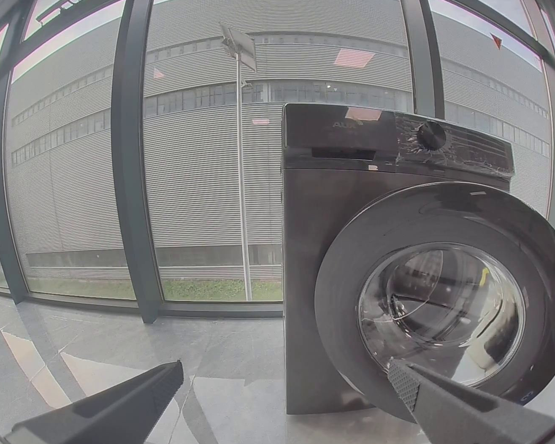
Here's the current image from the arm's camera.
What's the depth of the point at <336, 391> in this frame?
About 48.5 centimetres.
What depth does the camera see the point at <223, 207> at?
Its depth is about 106.2 centimetres.
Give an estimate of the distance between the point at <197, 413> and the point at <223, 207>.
Roughly 87.2 centimetres in a straight line.
